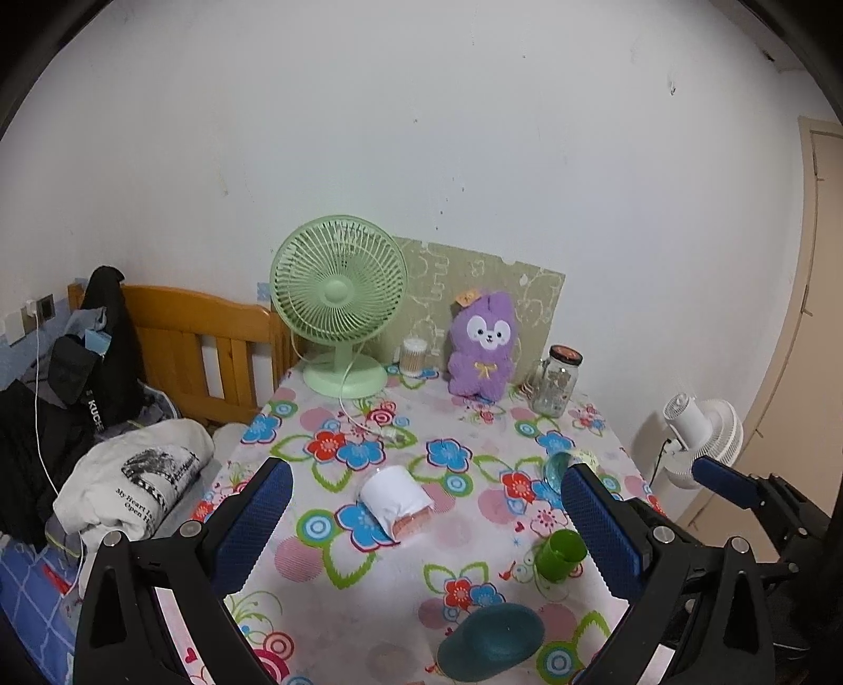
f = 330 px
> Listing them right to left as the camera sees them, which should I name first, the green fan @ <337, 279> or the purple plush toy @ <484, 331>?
the purple plush toy
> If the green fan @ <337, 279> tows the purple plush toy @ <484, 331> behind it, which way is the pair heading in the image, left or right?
left
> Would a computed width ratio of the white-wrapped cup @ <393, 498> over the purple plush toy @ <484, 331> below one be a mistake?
no
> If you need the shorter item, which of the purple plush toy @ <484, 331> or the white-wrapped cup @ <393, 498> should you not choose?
the purple plush toy
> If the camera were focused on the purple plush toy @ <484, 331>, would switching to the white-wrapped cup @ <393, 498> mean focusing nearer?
yes
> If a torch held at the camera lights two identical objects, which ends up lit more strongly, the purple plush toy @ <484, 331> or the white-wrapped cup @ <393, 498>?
the white-wrapped cup
